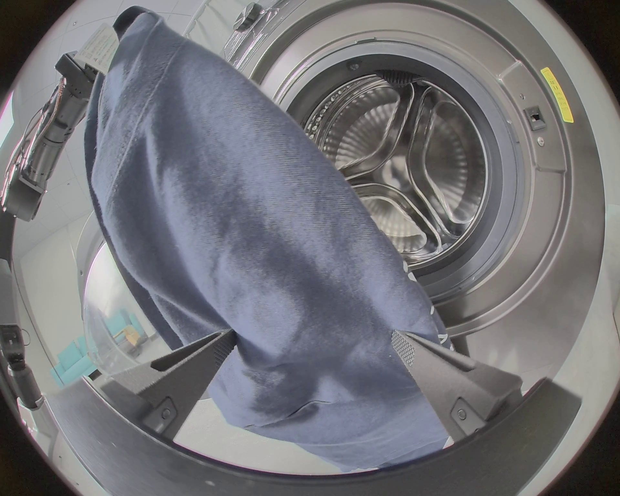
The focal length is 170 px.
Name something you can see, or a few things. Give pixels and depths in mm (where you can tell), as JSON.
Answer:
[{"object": "drum", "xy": [400, 168], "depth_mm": 374}, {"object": "garment", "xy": [258, 226]}]

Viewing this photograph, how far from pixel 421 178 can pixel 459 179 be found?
10.9 cm

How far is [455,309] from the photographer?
0.542ft

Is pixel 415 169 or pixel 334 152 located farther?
pixel 334 152

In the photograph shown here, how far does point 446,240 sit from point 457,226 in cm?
4.9

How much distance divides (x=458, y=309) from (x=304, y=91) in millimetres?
335

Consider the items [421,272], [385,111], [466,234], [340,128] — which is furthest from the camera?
[340,128]

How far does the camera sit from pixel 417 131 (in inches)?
12.58

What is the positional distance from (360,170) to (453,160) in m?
0.254

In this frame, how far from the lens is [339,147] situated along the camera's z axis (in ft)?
1.487

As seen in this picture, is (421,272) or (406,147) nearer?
(421,272)

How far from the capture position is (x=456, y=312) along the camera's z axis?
0.165 metres

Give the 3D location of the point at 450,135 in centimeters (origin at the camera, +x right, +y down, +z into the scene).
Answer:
(34.6, -27.9, 29.3)

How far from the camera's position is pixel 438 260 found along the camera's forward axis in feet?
0.712

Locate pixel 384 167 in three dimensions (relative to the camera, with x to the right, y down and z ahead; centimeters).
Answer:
(19.4, -21.0, 39.7)

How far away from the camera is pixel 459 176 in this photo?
32.2 centimetres

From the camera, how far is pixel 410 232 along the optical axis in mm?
444

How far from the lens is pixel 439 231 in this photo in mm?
394
